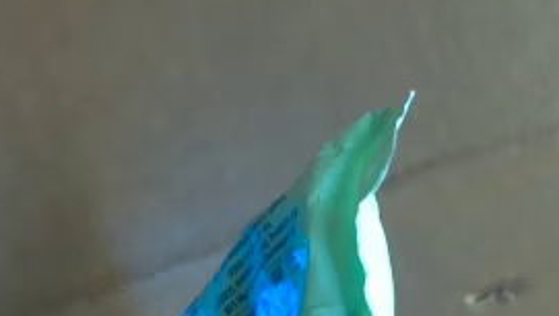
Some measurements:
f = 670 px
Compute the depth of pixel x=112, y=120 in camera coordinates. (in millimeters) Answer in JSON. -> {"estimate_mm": 216}
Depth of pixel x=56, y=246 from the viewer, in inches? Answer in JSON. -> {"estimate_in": 8.9}
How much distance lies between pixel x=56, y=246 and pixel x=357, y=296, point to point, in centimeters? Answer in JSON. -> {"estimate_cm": 17.0}
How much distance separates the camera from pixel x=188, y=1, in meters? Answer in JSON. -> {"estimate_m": 0.206}
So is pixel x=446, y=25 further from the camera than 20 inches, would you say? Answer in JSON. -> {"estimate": false}
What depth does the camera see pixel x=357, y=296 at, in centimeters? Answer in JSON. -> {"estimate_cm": 7.8}
